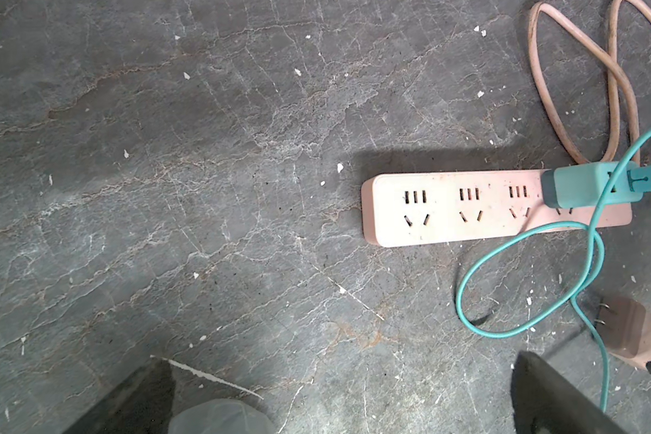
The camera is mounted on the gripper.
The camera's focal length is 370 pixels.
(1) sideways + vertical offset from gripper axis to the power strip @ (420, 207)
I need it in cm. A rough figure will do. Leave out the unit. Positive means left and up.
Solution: -5, -4
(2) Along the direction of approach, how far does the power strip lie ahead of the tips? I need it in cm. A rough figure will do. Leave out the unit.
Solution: 14
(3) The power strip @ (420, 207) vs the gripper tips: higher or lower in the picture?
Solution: higher
